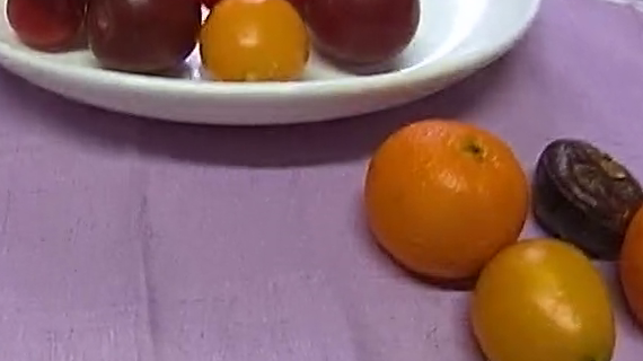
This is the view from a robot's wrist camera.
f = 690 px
1. With the wrist camera held in place, toward which side should the orange @ (445, 185) be moved to centre it horizontally in the image?
left
2. Does the orange @ (445, 185) measure over 7 cm across? (yes/no)
no
